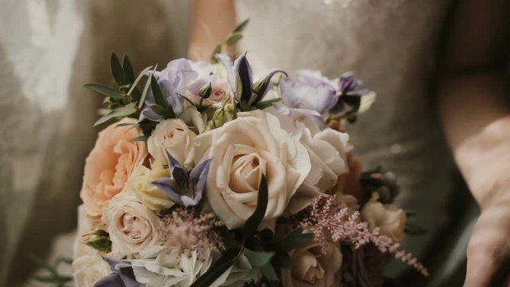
The direct distance between the cream rose at (249, 166) and the peach rose at (110, 166) works out to 11.2 cm.
The real width of the cream rose at (249, 166) is roughly 7.1 cm.
The pink astilbe sprig at (350, 230) is roughly 3.2 cm across.
Measured end to end, the peach rose at (110, 166) is approximately 7.2 cm.
